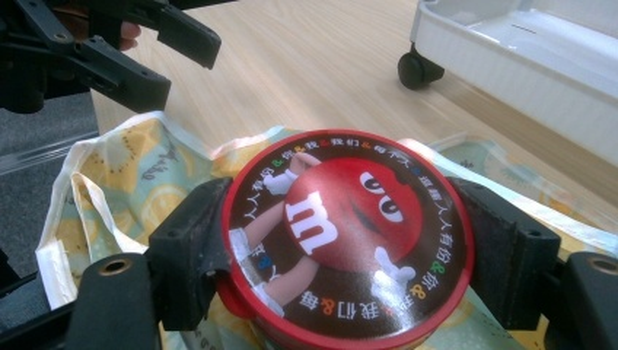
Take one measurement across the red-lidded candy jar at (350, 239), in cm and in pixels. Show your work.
Actual size ≈ 6.1 cm
Opposite edges: (224, 237), (470, 242)
Apparent size = sqrt((470 - 224)^2 + (242 - 237)^2) = 246 px
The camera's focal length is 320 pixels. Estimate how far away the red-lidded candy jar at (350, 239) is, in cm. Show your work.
Depth = focal length * actual size / apparent size = 320 * 6.1 / 246 = 7.9 cm
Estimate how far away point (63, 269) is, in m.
0.129
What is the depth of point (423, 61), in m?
0.287
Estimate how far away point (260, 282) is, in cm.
7.0
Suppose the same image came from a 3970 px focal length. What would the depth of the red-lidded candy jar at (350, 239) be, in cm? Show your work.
Depth = focal length * actual size / apparent size = 3970 * 6.1 / 246 = 98.4 cm
